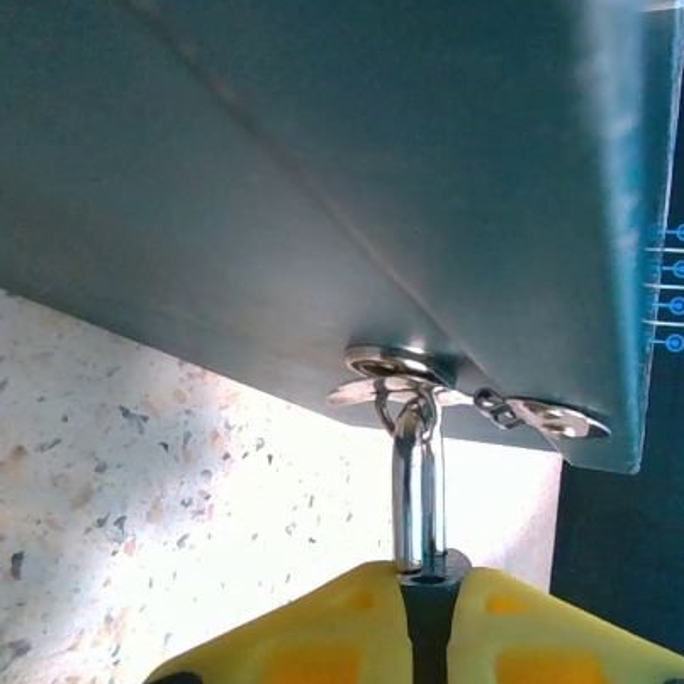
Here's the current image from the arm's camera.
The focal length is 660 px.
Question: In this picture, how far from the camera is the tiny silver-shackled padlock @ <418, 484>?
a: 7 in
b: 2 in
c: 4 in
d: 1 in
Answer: c

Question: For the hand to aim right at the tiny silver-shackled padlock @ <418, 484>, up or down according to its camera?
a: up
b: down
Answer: a

